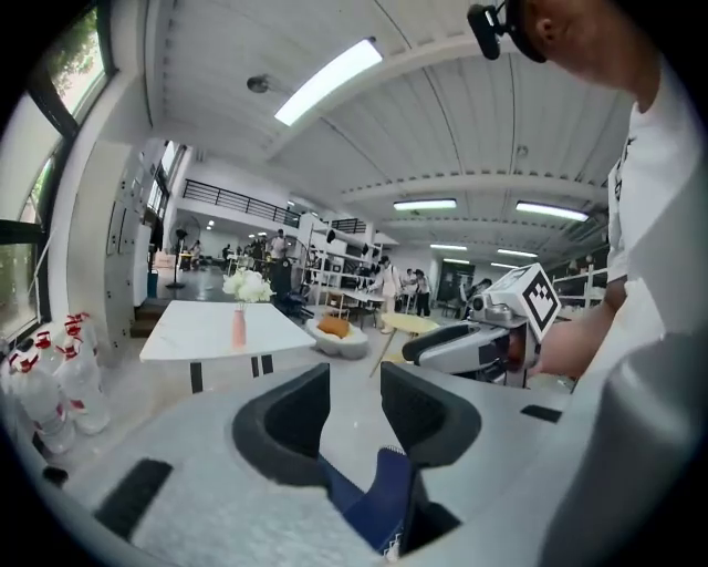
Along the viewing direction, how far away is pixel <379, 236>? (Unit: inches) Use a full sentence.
Pixel <379, 236> has a depth from the camera of 197.0 in.
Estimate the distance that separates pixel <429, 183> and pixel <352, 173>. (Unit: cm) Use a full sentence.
Between pixel <429, 183> and pixel <352, 173>, the distance is 140.1 cm.
